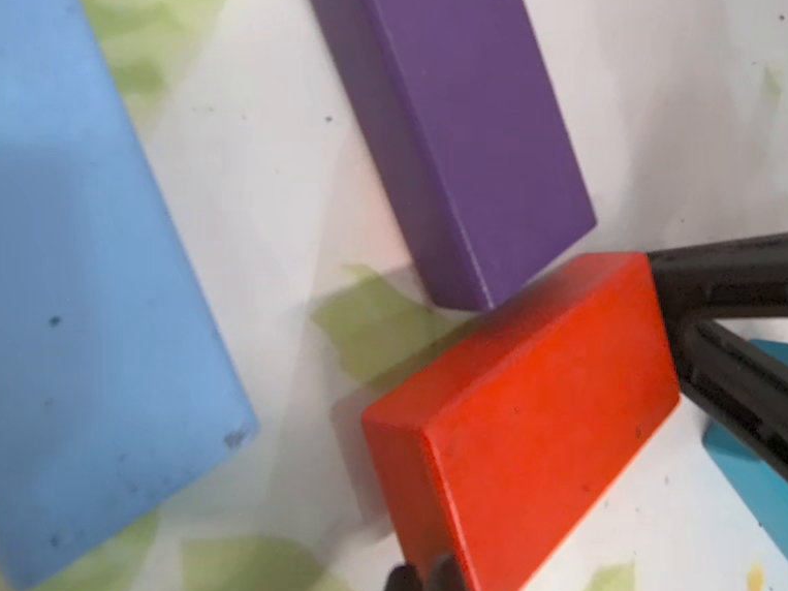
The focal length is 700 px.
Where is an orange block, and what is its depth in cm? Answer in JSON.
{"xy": [504, 436], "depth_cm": 10.3}
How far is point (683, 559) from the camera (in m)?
0.156
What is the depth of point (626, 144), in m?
0.149
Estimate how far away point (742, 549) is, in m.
0.169
